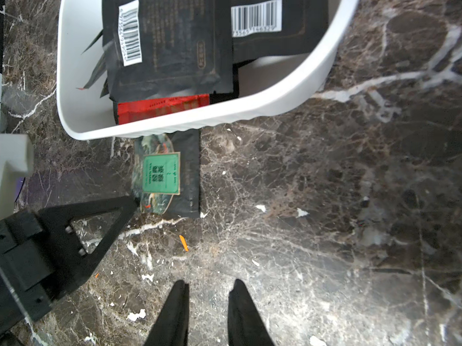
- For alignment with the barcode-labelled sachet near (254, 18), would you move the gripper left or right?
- Right.
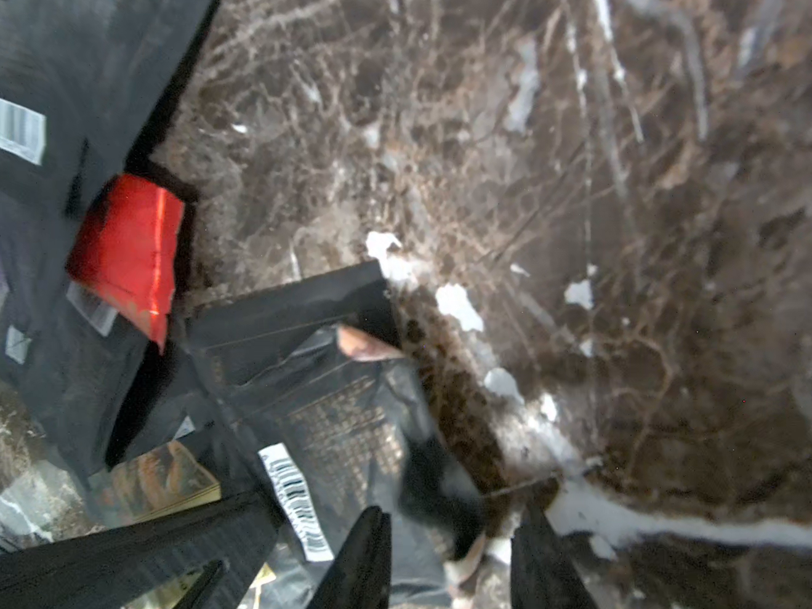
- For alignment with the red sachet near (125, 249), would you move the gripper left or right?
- Left.
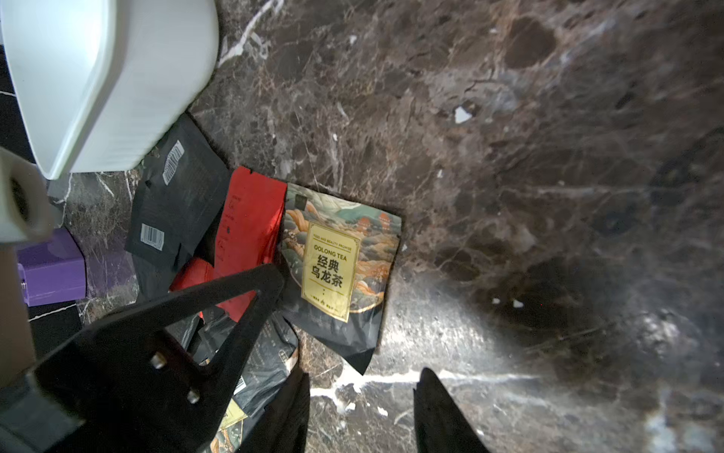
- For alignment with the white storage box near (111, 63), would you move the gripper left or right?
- Left.
